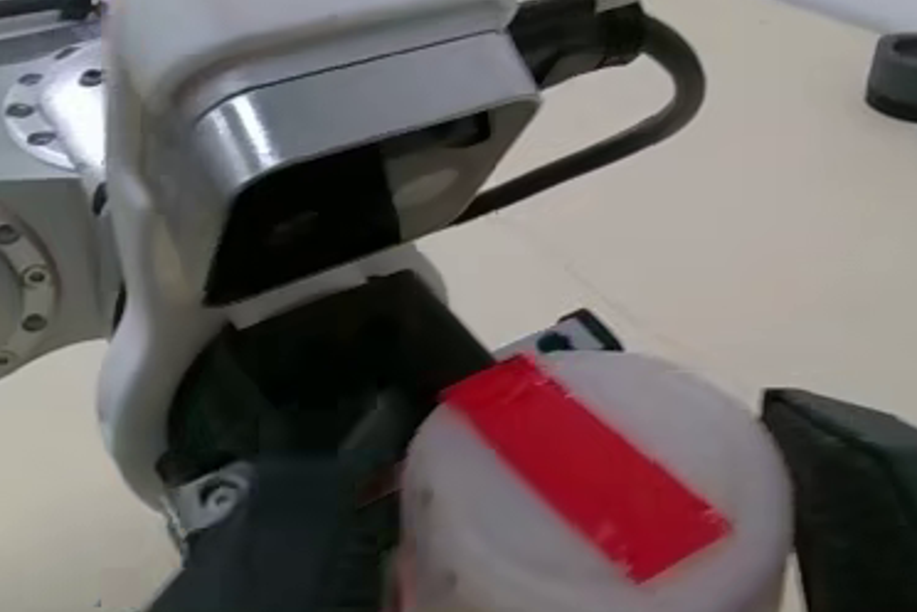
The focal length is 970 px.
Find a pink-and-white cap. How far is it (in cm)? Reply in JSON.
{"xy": [592, 524], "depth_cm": 8.9}
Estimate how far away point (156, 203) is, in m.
0.128
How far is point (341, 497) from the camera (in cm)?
8.7
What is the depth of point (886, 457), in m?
0.078
